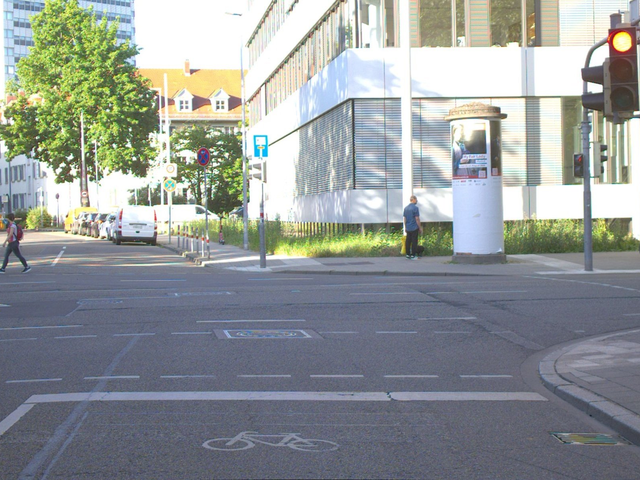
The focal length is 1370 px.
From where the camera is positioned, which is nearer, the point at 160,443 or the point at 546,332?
the point at 160,443

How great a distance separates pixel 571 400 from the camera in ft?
38.2

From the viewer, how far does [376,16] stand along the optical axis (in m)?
51.6

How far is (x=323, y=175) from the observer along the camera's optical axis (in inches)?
2314

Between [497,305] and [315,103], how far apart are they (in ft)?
129

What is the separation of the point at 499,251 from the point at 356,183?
1387cm

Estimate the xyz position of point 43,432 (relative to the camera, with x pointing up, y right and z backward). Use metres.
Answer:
(-1.35, -1.96, -9.69)

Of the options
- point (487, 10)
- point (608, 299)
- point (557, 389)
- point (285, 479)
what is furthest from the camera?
point (487, 10)

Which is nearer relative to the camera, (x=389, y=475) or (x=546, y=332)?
(x=389, y=475)

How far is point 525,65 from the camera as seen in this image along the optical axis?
4751 centimetres

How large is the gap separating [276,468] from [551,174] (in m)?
40.5

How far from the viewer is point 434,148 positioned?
47.3 m

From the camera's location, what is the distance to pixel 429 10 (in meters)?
47.3

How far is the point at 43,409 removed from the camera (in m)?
10.8

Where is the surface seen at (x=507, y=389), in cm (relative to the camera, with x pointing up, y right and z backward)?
(-131, 166, -1214)

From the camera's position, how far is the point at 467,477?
26.8 ft

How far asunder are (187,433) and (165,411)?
1282 mm

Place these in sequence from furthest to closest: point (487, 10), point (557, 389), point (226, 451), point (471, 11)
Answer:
1. point (471, 11)
2. point (487, 10)
3. point (557, 389)
4. point (226, 451)

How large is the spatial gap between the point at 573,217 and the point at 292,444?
110ft

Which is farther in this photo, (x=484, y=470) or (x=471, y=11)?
(x=471, y=11)

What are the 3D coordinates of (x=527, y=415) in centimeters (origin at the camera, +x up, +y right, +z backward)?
(-136, 162, -1073)

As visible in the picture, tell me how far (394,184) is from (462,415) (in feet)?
120

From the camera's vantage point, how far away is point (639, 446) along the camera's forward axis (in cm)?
953
